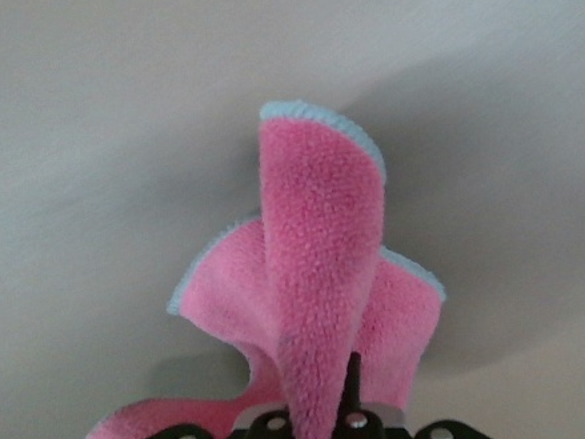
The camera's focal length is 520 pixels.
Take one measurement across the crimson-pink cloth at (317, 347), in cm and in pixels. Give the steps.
Real size ≈ 10.2 cm
Edge pixels: (185, 277), (408, 396)
Size in the image = sqrt((408 - 185)^2 + (396 - 277)^2) = 253 px
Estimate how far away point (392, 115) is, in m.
0.21
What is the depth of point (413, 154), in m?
0.21
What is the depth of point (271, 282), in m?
0.15
